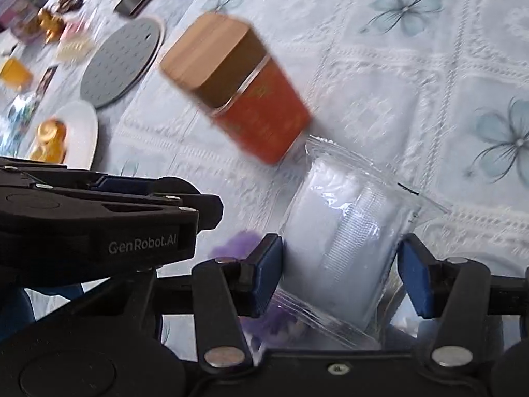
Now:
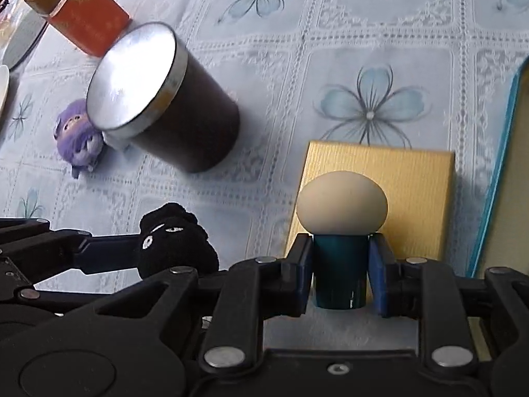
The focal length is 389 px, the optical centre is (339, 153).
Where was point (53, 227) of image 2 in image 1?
hidden
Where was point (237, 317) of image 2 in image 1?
on the gripper
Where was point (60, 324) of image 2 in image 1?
on the gripper
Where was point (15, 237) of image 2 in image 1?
on the gripper
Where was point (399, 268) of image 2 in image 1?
on the gripper
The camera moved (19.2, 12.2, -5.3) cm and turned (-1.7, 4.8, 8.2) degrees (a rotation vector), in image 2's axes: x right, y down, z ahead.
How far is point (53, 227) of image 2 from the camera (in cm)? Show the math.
Match in image 1: hidden, so can't triangulate
Depth ≈ 31.7 cm
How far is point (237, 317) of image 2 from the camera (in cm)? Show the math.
Match in image 1: it moves with the camera, so can't triangulate
Depth ≈ 7.0 cm
